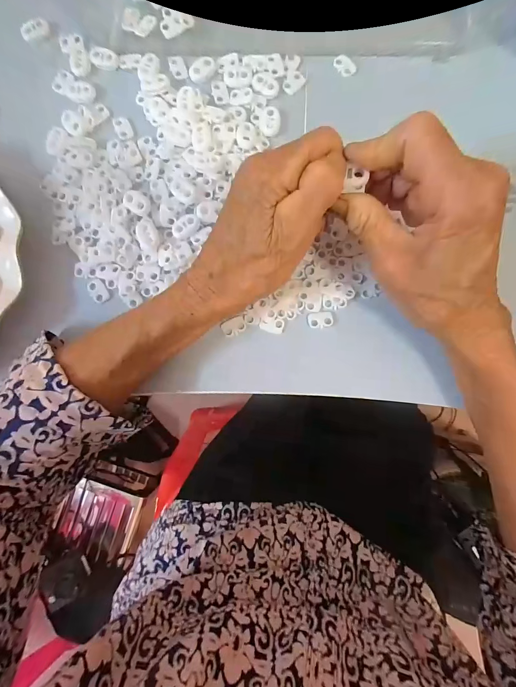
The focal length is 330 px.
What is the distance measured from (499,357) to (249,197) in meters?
0.166

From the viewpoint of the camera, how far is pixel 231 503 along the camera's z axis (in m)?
0.345

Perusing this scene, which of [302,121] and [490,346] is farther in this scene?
[302,121]

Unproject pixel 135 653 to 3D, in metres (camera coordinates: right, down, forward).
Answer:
(-0.079, 0.200, 0.211)

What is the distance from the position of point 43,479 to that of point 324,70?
365mm

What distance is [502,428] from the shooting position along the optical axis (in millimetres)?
204

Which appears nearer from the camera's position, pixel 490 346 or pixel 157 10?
pixel 490 346

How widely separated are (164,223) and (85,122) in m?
0.101

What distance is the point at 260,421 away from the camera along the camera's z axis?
41.4 cm

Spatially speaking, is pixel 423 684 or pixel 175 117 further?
pixel 175 117

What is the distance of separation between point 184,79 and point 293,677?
0.420 metres

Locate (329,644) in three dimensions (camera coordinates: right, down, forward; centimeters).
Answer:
(4.8, 20.2, 21.9)

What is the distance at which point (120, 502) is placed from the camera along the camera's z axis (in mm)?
774

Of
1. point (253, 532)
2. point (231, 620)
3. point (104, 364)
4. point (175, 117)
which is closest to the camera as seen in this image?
point (104, 364)

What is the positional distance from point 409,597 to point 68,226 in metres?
0.426

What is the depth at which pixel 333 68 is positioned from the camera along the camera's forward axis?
25.8 cm

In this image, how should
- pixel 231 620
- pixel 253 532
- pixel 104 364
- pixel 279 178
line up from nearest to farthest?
pixel 279 178 < pixel 104 364 < pixel 231 620 < pixel 253 532

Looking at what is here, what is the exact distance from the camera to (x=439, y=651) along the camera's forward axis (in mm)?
253

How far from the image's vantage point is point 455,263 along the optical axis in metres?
0.166

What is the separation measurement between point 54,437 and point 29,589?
0.332ft

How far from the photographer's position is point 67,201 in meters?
0.252

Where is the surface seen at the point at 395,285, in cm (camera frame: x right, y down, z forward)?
(7.7, -3.3, 18.3)

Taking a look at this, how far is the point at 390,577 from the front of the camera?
30.0cm
